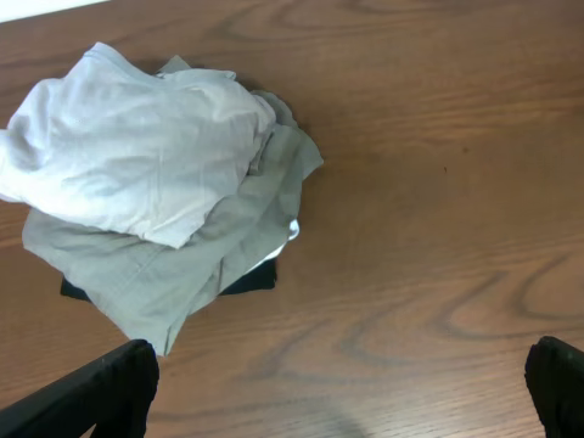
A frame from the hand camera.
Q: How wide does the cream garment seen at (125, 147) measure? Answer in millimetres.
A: approx. 216 mm
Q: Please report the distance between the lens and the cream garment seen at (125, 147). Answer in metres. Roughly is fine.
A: approx. 0.34 m
